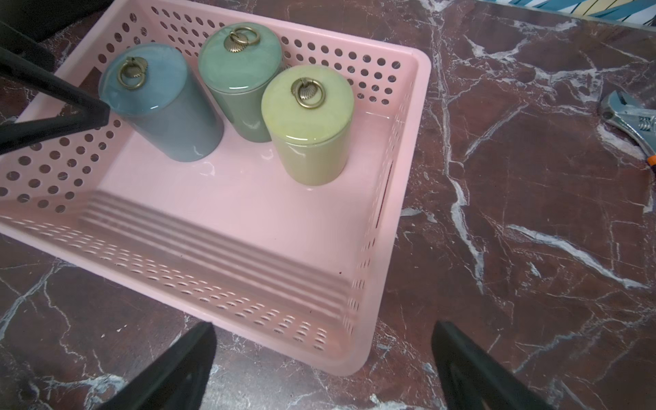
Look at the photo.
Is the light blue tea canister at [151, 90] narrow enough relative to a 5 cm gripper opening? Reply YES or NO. NO
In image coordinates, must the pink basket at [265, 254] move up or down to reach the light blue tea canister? up
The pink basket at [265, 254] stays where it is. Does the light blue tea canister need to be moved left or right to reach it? right
